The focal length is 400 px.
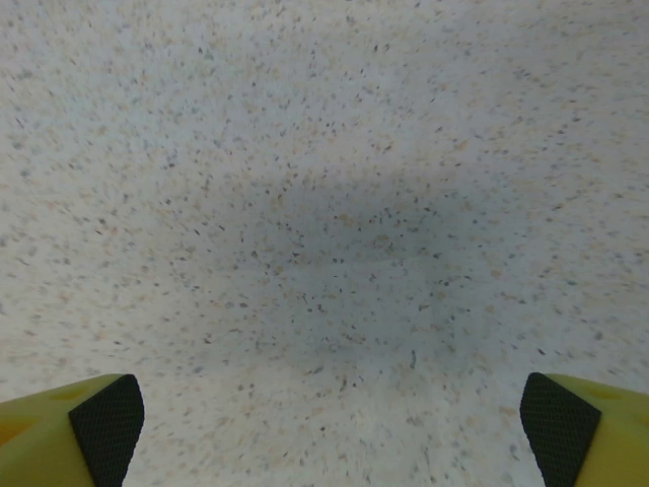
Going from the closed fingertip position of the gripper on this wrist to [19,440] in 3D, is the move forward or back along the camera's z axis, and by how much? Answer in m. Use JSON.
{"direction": "back", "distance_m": 0.031}

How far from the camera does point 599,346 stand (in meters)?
0.18

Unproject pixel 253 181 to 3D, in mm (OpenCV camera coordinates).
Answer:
(-37, -34, 201)

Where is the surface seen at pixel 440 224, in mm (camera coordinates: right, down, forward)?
(56, -11, 195)

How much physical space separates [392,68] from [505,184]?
3.51 inches

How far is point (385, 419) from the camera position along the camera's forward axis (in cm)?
16.9

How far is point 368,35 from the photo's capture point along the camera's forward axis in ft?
0.75

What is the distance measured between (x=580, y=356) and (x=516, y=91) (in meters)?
0.14

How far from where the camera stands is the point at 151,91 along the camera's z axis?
216 millimetres

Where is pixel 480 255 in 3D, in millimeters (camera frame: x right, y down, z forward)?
(74, 4, 191)

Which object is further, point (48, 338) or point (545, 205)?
point (545, 205)

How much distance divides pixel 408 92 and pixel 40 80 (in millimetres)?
203

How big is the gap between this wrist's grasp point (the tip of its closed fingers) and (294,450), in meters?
0.09

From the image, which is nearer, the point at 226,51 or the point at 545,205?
the point at 545,205

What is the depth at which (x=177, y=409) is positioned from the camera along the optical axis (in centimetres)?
16.9

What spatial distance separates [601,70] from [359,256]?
17.9cm

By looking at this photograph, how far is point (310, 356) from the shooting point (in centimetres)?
17.6

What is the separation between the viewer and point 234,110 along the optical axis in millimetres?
213

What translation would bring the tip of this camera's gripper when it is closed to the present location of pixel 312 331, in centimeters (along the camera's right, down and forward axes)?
(-0.7, 0.3, 8.7)

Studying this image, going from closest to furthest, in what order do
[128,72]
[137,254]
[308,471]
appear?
1. [308,471]
2. [137,254]
3. [128,72]

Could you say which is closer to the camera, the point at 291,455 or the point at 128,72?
the point at 291,455

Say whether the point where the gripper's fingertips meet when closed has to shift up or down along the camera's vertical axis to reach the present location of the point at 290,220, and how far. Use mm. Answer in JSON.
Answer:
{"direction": "up", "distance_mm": 48}

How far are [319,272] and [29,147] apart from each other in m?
0.17

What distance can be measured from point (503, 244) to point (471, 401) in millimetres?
75

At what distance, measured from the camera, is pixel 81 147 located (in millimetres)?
205

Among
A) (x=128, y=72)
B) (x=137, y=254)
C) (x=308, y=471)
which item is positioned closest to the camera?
(x=308, y=471)

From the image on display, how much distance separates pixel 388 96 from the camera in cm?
21.6
